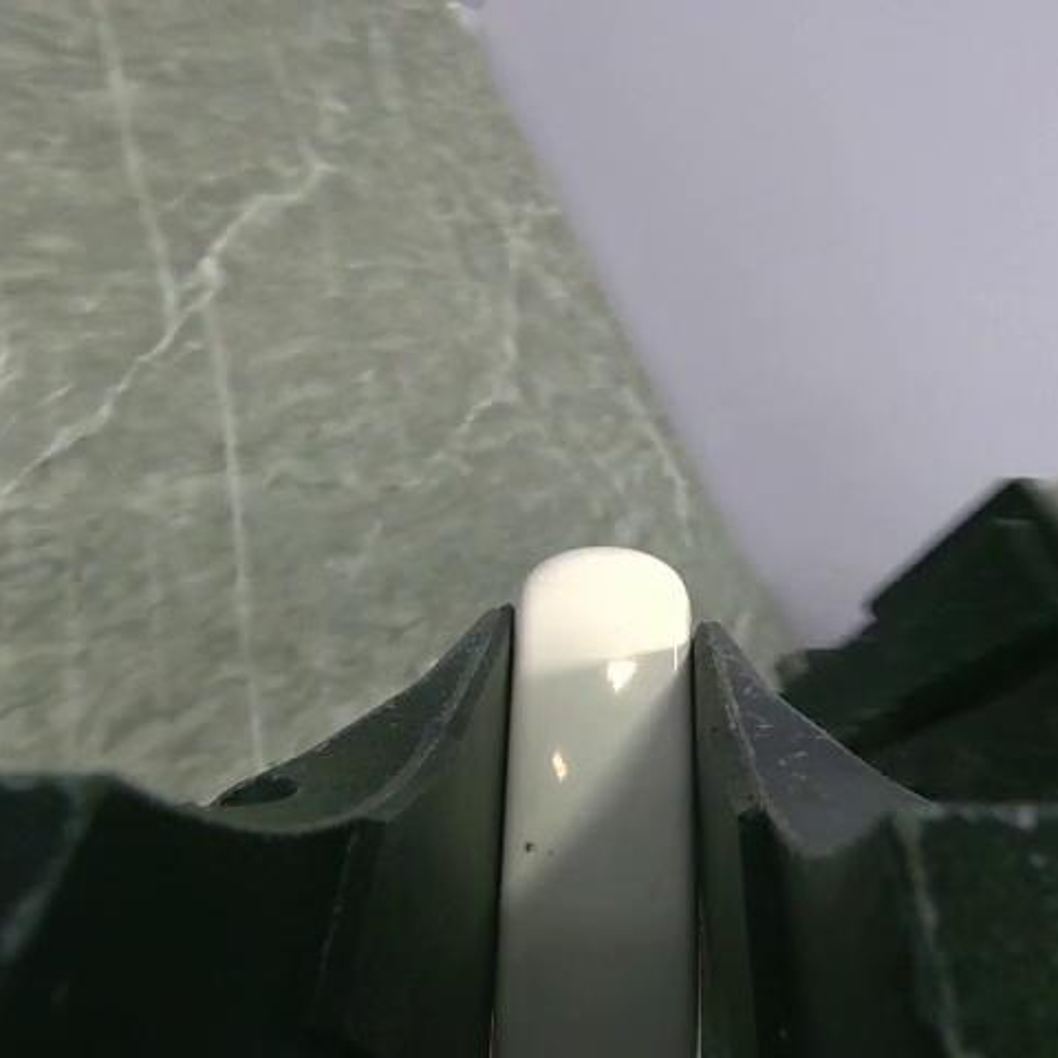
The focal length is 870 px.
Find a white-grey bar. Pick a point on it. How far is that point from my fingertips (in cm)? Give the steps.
Where the fingertips would meet: at (613, 637), depth ≈ 14.9 cm
White-grey bar: at (596, 794), depth ≈ 12.1 cm
Forward = object depth − fingertip depth = 12.1 − 14.9 = -2.8 cm
Right of the fingertips ≈ -0.1 cm
Down from the fingertips ≈ 1.9 cm
Distance = √(forward² + right² + down²) = √((-2.8)² + (-0.1)² + 1.9²) = 3.4 cm
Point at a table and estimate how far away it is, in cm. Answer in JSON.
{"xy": [166, 331], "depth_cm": 44.7}
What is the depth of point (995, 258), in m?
0.64
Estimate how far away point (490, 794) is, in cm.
11.8
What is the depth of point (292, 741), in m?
0.41
